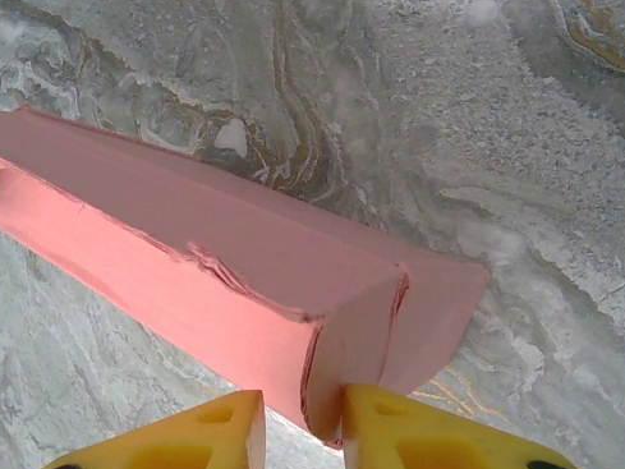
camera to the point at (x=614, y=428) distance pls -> 172 millimetres.
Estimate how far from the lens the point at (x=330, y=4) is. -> 232 millimetres.
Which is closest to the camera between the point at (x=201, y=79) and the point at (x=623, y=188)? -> The point at (x=623, y=188).
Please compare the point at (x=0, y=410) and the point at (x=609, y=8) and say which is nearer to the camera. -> The point at (x=609, y=8).
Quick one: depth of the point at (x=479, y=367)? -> 193 millimetres.
